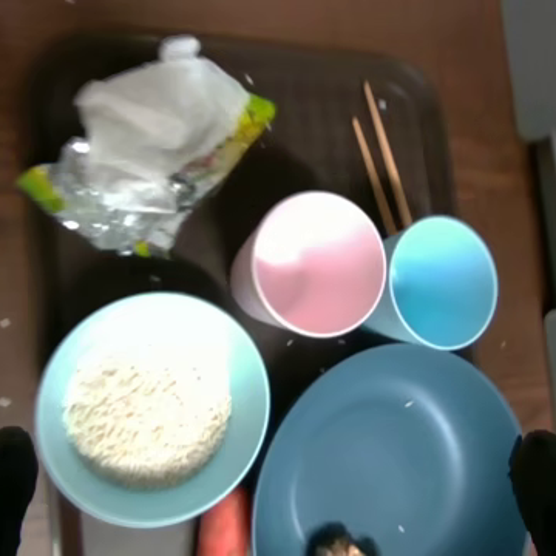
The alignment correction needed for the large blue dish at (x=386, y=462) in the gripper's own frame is 7.7 centimeters to the right and 20.1 centimeters down.
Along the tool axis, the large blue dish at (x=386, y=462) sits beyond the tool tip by 19.0 centimeters.
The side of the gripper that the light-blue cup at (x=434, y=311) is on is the right.
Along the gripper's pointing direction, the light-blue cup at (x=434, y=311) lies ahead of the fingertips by 20.8 centimeters.
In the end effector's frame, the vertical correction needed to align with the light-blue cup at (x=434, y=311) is 8.7 centimeters down.
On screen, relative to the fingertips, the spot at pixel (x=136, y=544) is lower.
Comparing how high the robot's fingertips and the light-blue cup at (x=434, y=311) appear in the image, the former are lower.
